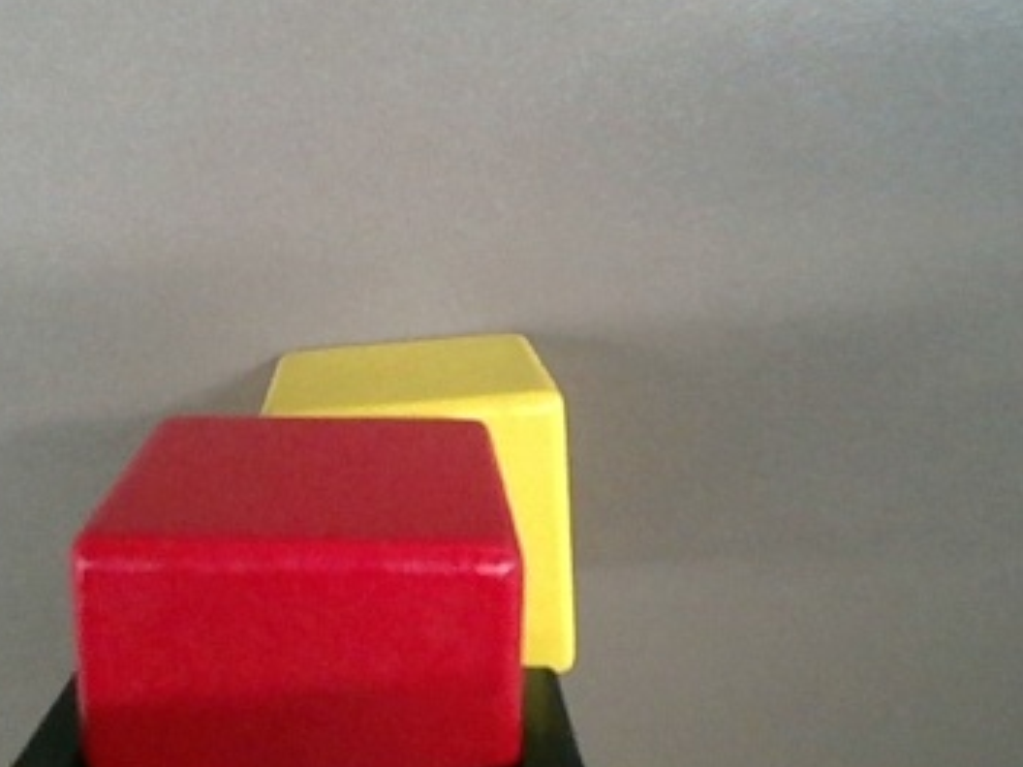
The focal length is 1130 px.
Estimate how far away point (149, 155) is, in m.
0.224
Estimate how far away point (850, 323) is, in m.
0.231
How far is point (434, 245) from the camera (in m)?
0.228
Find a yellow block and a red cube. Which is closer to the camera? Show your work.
Yellow block: pixel (486, 379), depth ≈ 20.4 cm
Red cube: pixel (300, 588), depth ≈ 12.0 cm
Comparison: 12.0 < 20.4
Answer: red cube
